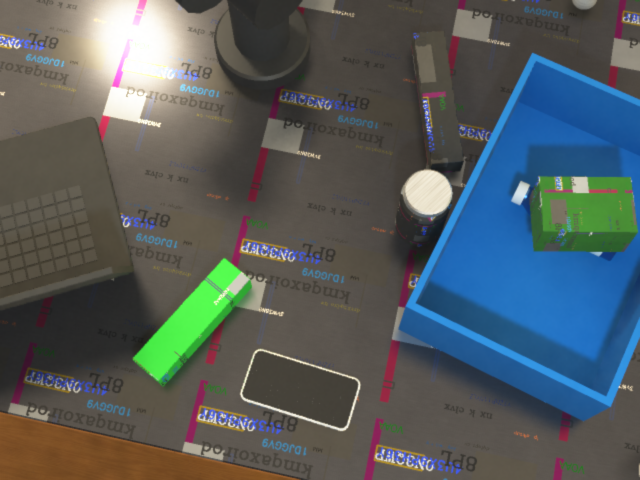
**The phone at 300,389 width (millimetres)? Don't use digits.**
sixty-seven millimetres

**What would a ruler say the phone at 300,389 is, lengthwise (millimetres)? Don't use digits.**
one hundred forty-two millimetres

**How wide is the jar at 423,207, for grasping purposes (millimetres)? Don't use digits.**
sixty millimetres

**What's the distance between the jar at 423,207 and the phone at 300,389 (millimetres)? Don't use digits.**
two hundred seventy-nine millimetres

